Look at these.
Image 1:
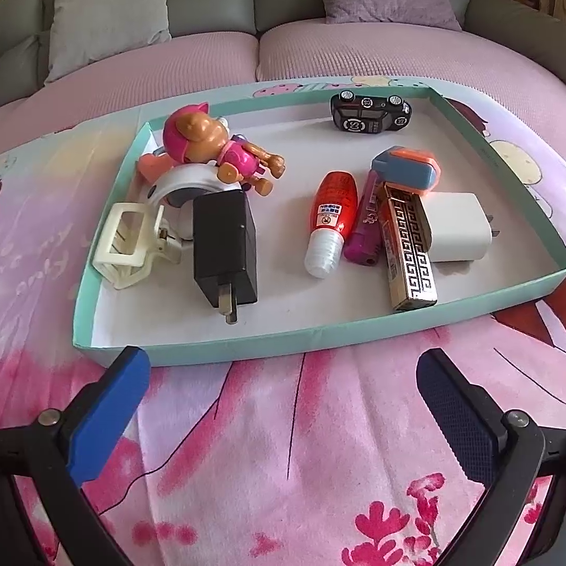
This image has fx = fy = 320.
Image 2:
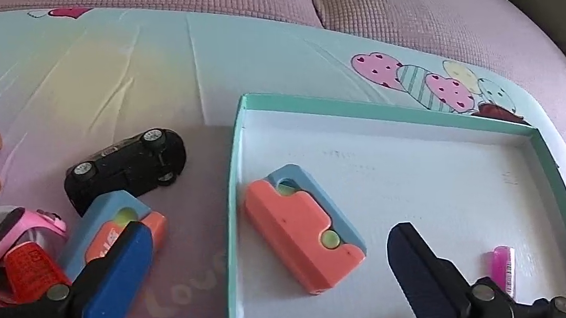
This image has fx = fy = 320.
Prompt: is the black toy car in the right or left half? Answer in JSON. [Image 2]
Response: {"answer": "left"}

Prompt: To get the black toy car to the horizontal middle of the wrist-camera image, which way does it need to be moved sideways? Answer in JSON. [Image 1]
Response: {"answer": "left"}

